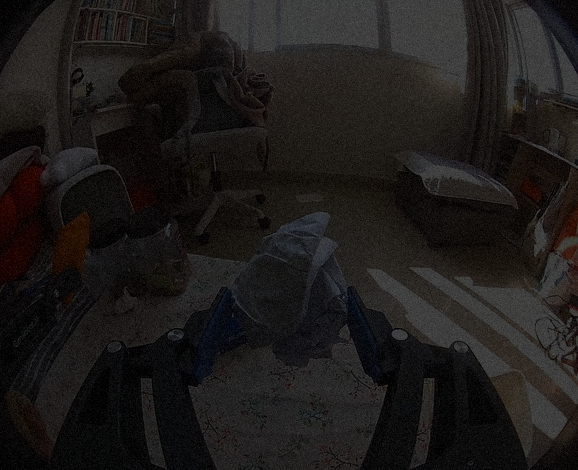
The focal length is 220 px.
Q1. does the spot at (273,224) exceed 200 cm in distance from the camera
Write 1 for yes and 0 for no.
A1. 0

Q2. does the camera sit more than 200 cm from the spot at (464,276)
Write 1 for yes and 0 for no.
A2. 0

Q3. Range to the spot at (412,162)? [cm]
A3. 104.0 cm

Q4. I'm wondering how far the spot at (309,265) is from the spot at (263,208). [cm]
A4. 123.9 cm

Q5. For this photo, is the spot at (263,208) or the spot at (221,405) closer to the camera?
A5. the spot at (221,405)

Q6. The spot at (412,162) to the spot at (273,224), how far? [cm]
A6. 83.7 cm

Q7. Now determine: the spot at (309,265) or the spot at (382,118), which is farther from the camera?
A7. the spot at (382,118)

